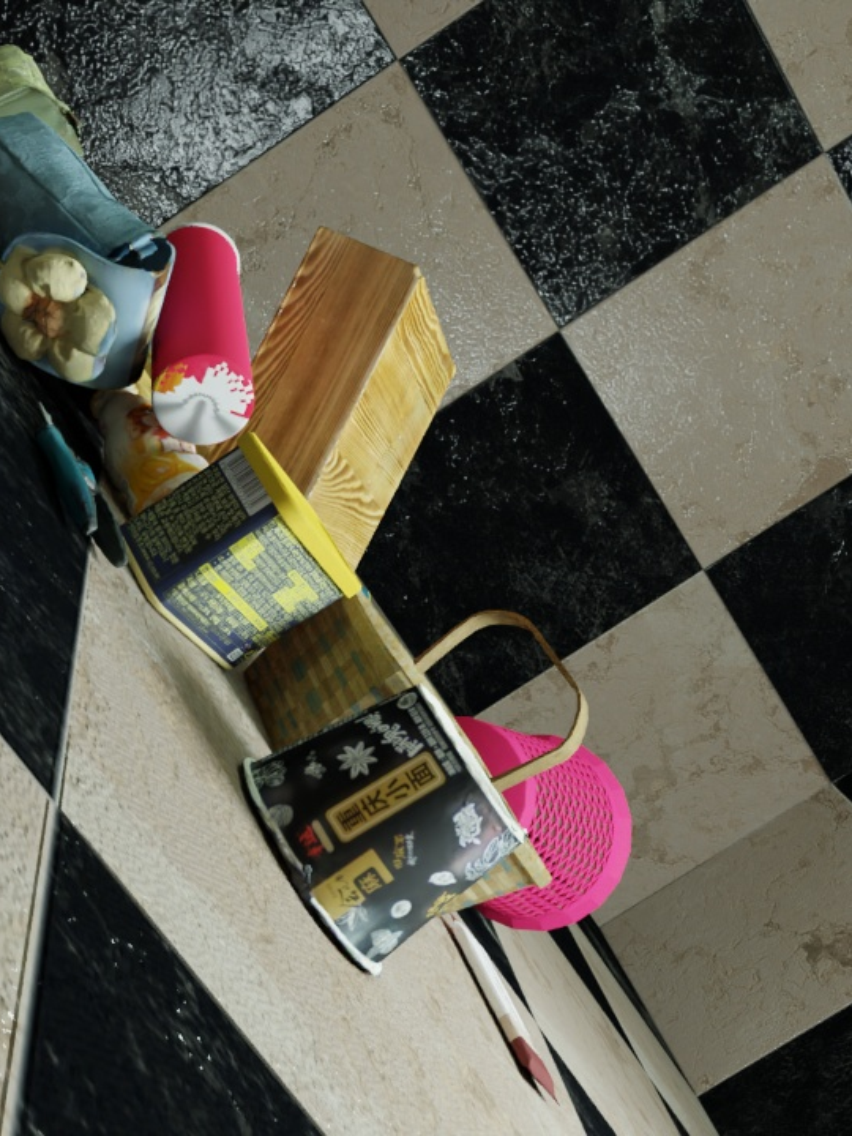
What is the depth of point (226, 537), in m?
0.87
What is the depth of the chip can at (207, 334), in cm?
102.4
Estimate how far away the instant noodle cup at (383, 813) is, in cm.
80.0
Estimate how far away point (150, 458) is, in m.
0.96
